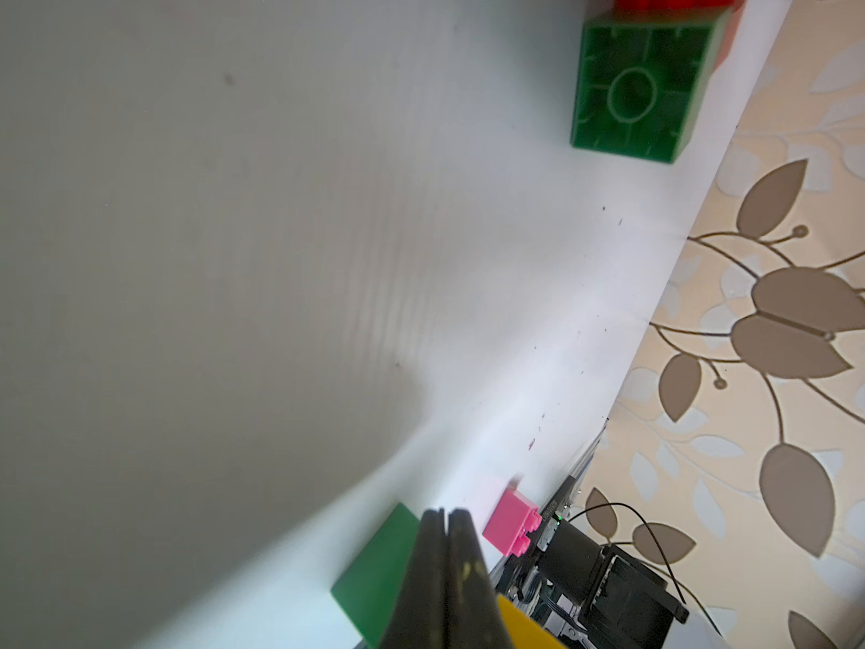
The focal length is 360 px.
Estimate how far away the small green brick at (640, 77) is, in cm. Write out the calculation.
Physical size ≈ 3.4 cm
Opposite edges: (579, 69), (706, 86)
Size in the image = √((706 − 579)² + (86 − 69)²) = 128 px
Depth = focal length × physical size ÷ size in the image = 360 × 3.4 ÷ 128 = 9.6 cm
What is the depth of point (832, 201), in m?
0.483
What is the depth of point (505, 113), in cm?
8.6
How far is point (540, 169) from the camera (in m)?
0.111
